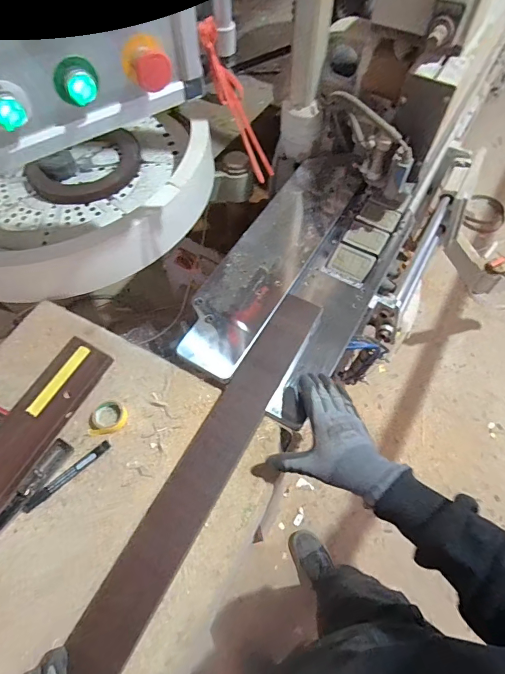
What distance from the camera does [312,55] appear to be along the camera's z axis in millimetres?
695

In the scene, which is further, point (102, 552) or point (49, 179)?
point (49, 179)

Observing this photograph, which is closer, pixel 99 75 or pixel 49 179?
pixel 99 75

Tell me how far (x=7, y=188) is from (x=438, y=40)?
83.8 centimetres

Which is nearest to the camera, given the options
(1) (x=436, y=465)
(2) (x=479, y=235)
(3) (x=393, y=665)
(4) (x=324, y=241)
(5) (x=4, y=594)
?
(3) (x=393, y=665)

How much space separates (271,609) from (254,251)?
1.174m

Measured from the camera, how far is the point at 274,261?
72.3 centimetres

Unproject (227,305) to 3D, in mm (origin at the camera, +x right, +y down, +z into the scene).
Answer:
(-43, -54, 677)

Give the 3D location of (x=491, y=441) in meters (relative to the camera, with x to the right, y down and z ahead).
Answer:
(0.946, 0.412, 1.573)

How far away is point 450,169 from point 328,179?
29.7cm

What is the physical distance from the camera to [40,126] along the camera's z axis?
0.410 metres

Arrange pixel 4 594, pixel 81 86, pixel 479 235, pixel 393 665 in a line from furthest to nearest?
pixel 479 235 → pixel 4 594 → pixel 81 86 → pixel 393 665

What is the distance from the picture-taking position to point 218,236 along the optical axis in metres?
1.105

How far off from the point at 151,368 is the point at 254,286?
8.80 inches

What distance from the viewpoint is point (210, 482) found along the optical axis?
1.804 ft

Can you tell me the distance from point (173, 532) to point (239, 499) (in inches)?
3.79

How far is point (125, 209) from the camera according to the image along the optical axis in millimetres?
809

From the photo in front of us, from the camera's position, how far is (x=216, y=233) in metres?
1.106

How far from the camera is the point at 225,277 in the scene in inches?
27.42

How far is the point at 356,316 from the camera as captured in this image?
2.296ft

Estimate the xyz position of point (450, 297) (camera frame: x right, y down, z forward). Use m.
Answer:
(0.920, -0.186, 1.852)

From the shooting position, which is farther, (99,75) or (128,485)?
(128,485)

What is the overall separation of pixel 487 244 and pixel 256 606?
1.938 m
